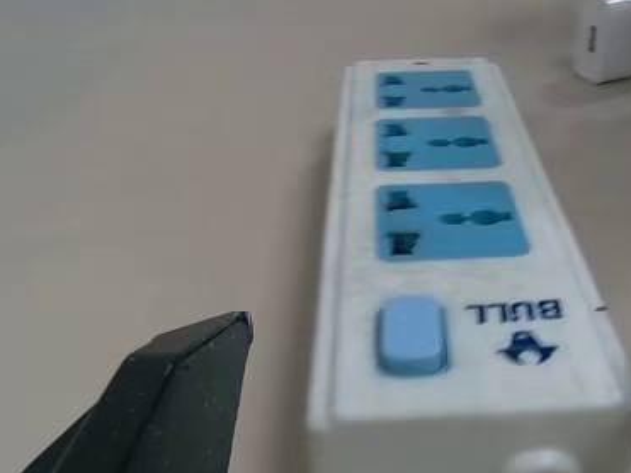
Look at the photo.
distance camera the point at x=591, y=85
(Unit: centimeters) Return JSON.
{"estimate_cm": 30.1}
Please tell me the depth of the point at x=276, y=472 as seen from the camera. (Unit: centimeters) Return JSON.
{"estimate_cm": 14.2}
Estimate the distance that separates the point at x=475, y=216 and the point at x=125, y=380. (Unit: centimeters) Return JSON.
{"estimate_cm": 9.8}
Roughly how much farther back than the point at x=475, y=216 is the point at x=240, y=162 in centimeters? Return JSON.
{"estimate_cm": 11.1}
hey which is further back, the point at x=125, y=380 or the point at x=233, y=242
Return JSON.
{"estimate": "point at x=233, y=242"}
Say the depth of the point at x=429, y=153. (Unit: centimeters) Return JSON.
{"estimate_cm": 17.9}
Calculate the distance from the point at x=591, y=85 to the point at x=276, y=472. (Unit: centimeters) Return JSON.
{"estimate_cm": 24.1}
